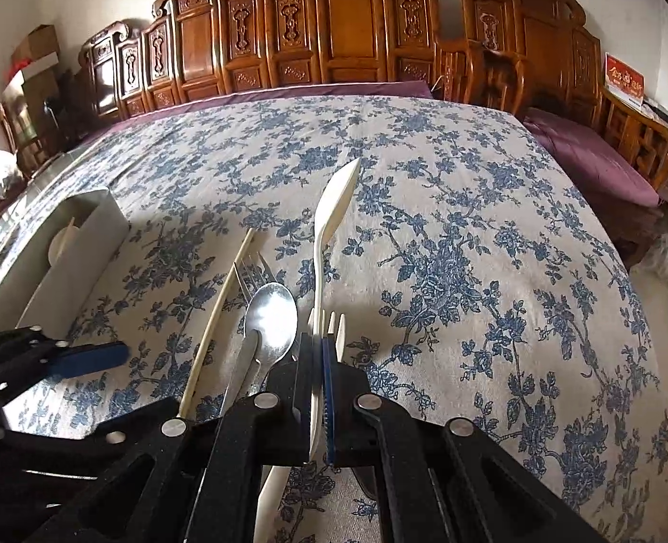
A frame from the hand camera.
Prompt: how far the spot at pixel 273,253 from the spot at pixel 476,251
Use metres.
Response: 0.165 metres

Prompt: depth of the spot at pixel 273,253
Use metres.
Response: 0.231 metres

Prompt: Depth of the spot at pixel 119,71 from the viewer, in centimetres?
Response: 101.1 centimetres

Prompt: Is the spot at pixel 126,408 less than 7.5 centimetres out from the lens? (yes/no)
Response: no

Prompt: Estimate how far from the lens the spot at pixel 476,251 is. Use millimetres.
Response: 221 millimetres

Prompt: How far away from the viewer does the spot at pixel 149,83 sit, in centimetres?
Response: 105.7 centimetres

